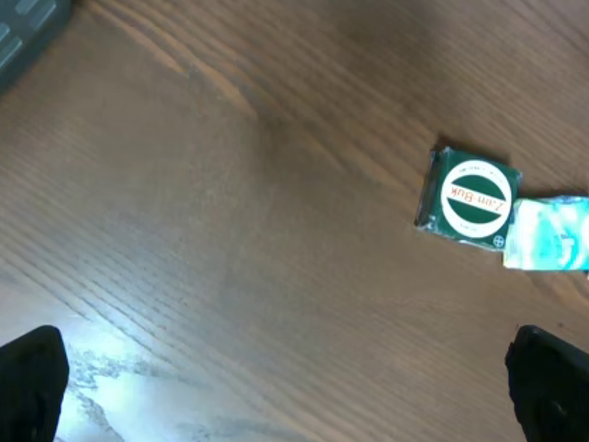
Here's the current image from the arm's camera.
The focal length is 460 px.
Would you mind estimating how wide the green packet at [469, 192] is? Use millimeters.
64 millimeters
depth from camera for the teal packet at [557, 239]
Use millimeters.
333 millimeters
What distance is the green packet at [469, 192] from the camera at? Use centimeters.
33.0 centimeters
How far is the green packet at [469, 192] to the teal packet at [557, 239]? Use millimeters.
74 millimeters
